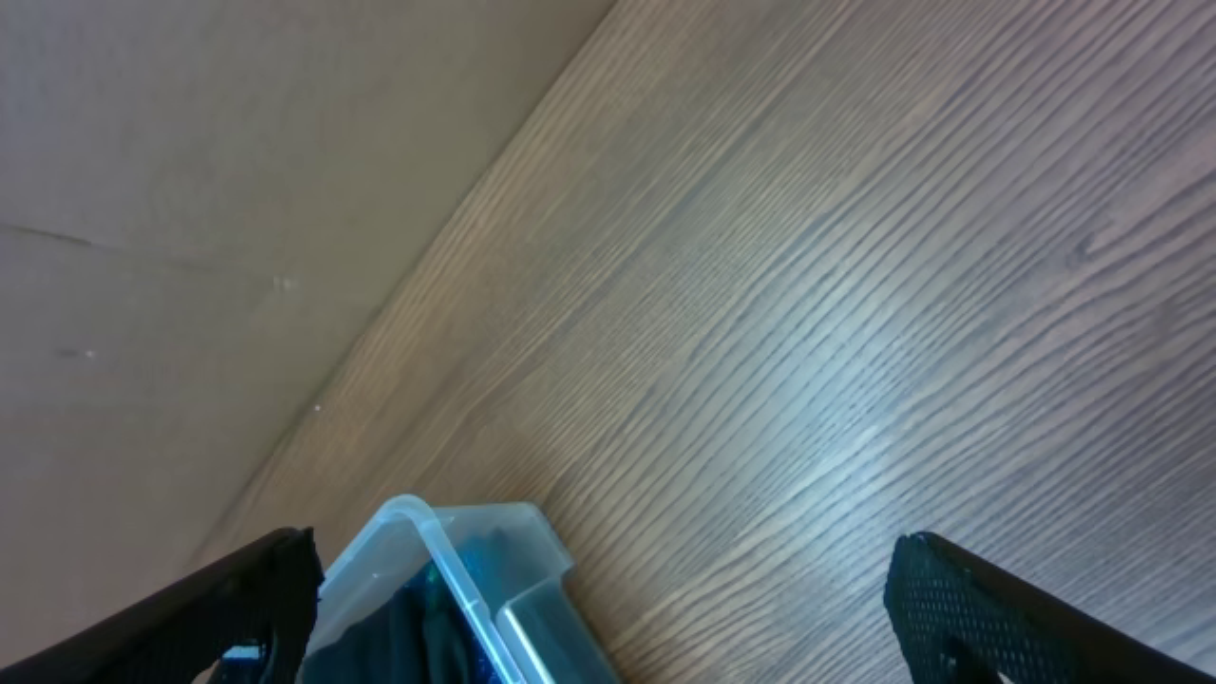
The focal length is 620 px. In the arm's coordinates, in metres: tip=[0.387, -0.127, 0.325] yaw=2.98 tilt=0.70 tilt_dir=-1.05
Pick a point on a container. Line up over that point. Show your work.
Container: at (491, 544)
Going straight down, the gripper lands at: (853, 441)
Gap right in the picture ≈ -0.236 m
Gap up in the picture ≈ -0.078 m
Picture right, in the arm's axes = (cos(yaw), sin(yaw)) = (cos(2.98), sin(2.98)) = (-0.987, 0.161)
Picture up, in the arm's axes = (-sin(yaw), cos(yaw)) = (-0.161, -0.987)
Move = gap right * picture right + gap up * picture up = -0.236 * (-0.987, 0.161) + (-0.078) * (-0.161, -0.987) = (0.245, 0.039) m
Goal = tip + move = (0.387, -0.127) + (0.245, 0.039) = (0.632, -0.088) m
Length of the move = sqrt(0.245^2 + 0.039^2) = 0.248 m
Lined up already (within 0.02 m)? 0.248 >= 0.02, so no
